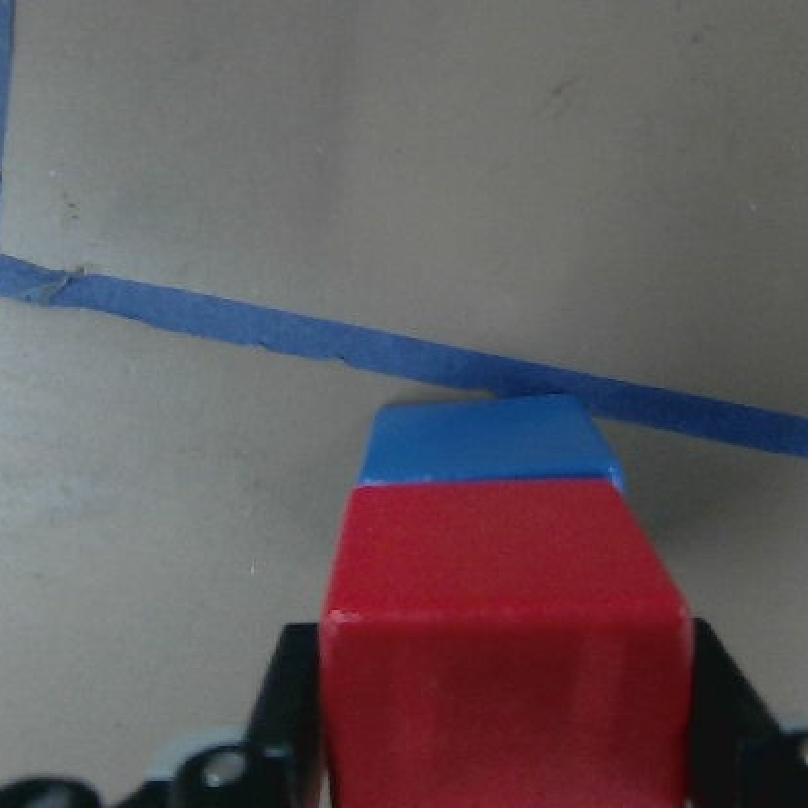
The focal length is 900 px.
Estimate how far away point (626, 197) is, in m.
0.205
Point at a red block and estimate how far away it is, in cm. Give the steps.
Location: (509, 628)
Edges: (321, 643), (692, 643)
Apparent span = 692 - 321 = 371 px
Actual span ~ 5.2 cm
Distance = focal length * actual span / apparent span = 900 * 5.2 / 371 = 12.6 cm
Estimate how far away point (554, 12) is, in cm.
19.7
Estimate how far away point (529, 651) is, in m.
0.126
